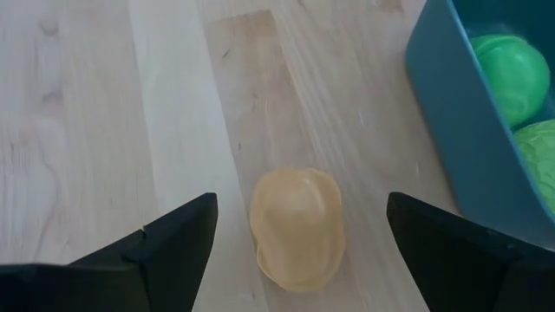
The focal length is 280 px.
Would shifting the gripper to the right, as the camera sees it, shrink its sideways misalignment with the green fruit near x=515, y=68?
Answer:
yes
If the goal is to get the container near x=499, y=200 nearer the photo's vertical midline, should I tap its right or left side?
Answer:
right
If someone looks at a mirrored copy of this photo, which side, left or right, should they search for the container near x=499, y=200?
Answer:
left
